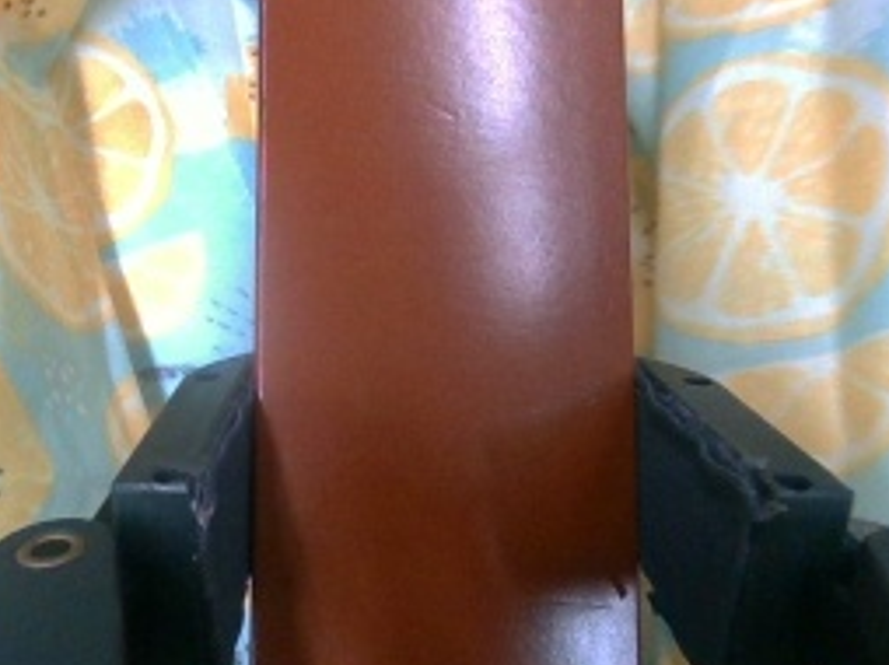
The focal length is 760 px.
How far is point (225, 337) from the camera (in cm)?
16.5
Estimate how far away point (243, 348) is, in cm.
16.5
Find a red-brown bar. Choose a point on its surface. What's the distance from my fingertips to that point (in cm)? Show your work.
Where the fingertips would meet: pixel (426, 425), depth ≈ 11.2 cm
Red-brown bar: pixel (446, 523), depth ≈ 8.2 cm
Ahead = object depth − fingertip depth = 8.2 − 11.2 = -3.0 cm
Right of the fingertips ≈ 0.0 cm
Down from the fingertips ≈ 0.9 cm
Straight-line distance = √(ahead² + right² + down²) = √((-3.0)² + 0.0² + 0.9²) = 3.1 cm
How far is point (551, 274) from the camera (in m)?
0.086
